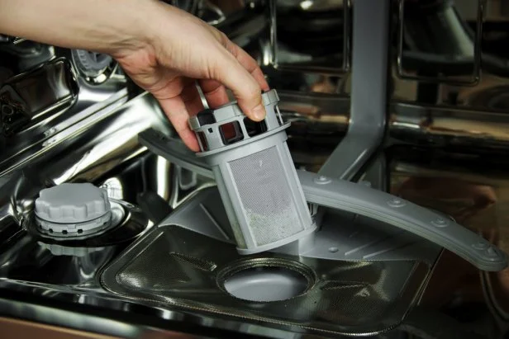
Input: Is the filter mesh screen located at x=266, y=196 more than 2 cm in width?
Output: yes
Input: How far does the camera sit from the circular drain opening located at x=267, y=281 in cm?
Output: 112.1 cm
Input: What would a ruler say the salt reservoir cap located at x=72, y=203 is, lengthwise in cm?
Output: 6.3 cm
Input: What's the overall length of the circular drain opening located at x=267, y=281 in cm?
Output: 7.7 cm
